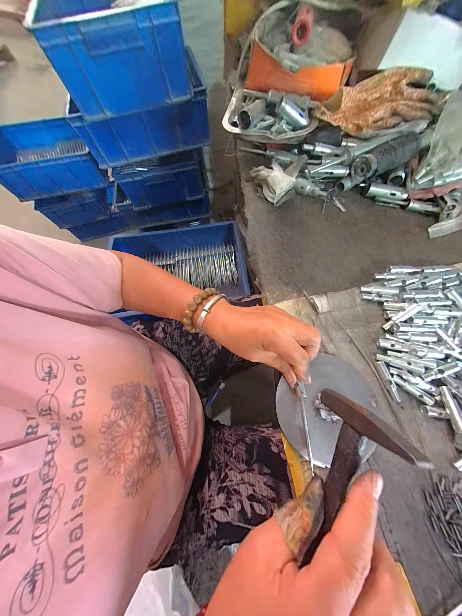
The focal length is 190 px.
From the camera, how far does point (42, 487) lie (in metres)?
0.14

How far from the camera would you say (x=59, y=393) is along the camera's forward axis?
0.18m

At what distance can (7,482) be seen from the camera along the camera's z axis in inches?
5.07

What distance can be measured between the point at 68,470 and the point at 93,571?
0.258ft

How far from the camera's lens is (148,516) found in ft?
0.67

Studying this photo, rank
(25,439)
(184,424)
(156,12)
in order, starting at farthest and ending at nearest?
(156,12) > (184,424) > (25,439)

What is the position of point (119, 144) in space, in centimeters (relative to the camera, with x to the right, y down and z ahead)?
(-33.9, -49.9, 59.4)

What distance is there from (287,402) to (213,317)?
14.3 cm

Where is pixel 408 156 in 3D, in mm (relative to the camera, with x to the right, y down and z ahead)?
(314, -268, 344)

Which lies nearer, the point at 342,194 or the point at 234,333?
the point at 234,333

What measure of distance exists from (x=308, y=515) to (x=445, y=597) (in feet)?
0.66

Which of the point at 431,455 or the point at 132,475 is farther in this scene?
the point at 431,455

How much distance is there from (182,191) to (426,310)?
0.77 meters

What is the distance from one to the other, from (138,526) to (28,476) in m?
0.12

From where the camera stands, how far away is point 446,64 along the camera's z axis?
35.3 centimetres

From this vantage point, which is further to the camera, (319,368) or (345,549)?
(319,368)

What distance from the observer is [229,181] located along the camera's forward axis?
108.7 cm

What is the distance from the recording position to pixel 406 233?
35.7 centimetres

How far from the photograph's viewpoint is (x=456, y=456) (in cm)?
23.4

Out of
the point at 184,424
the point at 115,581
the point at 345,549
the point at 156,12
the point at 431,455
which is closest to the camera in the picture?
the point at 345,549

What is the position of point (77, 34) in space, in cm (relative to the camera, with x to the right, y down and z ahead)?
(-29.9, -53.4, 38.0)

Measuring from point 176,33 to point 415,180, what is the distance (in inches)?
23.54

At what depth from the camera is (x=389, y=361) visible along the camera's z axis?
266 millimetres
